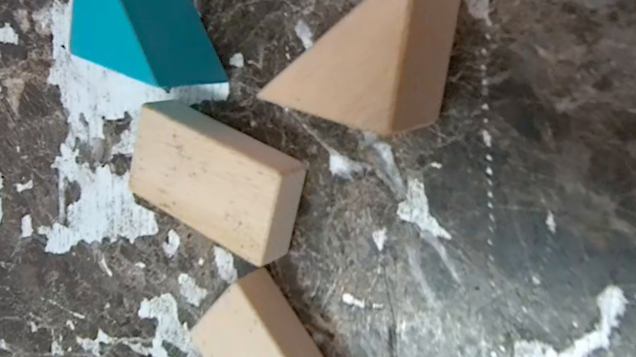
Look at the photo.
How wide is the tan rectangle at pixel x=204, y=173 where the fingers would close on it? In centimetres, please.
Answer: About 3.2 cm
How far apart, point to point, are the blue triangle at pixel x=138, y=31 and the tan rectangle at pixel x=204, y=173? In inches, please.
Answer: About 1.7 in
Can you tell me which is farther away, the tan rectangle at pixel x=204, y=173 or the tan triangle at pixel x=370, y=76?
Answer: The tan rectangle
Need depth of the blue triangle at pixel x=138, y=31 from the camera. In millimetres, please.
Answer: About 175 mm
